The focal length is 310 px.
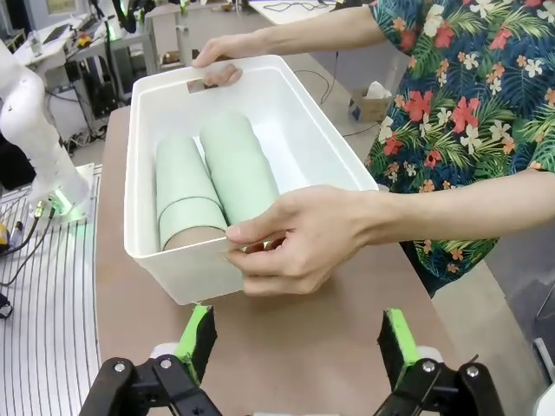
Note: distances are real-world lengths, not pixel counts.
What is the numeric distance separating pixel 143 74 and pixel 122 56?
0.900 feet

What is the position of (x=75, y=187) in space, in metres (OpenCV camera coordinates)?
(-0.592, -0.094, 0.772)

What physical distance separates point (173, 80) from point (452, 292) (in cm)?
169.9

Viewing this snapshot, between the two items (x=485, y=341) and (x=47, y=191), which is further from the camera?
(x=485, y=341)

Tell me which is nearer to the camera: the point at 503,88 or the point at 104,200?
the point at 503,88

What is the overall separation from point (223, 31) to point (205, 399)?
456.4 cm

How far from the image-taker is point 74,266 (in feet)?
2.25

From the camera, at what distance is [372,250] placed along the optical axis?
0.59 metres

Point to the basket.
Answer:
(186, 269)

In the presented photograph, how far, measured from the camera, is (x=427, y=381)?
0.08 m

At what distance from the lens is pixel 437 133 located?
0.51m

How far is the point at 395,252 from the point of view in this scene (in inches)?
23.16

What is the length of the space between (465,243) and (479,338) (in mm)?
1265

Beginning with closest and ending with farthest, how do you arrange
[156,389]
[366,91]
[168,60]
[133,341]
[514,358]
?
[156,389]
[133,341]
[514,358]
[366,91]
[168,60]

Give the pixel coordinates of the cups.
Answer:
[235,169]

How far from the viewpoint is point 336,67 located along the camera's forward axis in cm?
306.9

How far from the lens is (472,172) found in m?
0.46

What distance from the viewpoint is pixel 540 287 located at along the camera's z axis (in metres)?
1.53

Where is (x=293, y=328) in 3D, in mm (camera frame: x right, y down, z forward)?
(28, 182, 492)
